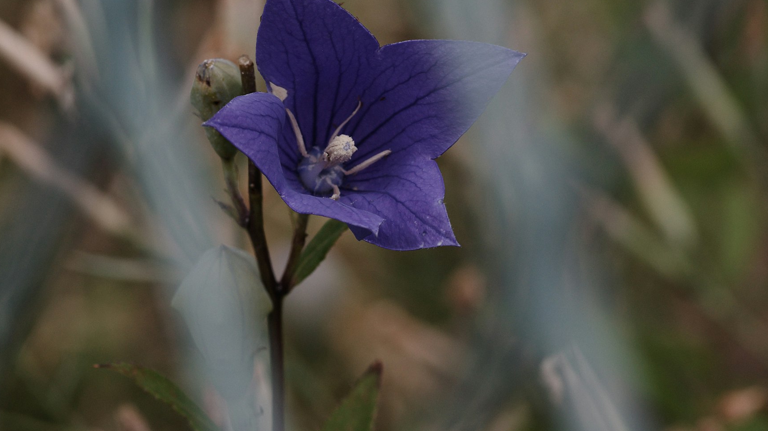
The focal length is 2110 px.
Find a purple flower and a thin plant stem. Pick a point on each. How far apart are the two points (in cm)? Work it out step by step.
Purple flower: pixel (360, 117), depth ≈ 39.0 cm
Thin plant stem: pixel (277, 359), depth ≈ 36.5 cm
Gap in the image plane ≈ 4.3 cm
Depth gap = 39.0 - 36.5 = 2.5 cm
Straight-line distance = √(gap in the image plane² + depth gap²) = √(4.3² + 2.5²) = 5.0 cm
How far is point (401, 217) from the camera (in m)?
0.367
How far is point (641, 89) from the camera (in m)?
0.493
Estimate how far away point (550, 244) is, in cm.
44.8
